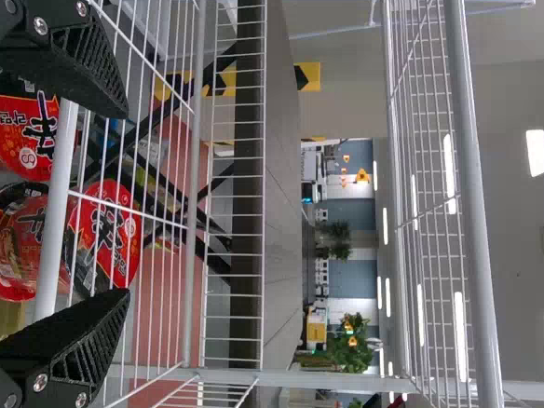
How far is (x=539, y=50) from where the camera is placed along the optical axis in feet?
4.71

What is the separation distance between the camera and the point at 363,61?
5.164 ft

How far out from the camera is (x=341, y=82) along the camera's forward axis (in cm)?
161.6

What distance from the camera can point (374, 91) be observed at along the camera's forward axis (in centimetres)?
170.1

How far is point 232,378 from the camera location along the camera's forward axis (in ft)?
1.50

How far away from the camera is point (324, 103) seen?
1829 millimetres

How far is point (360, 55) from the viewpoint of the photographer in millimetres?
1580
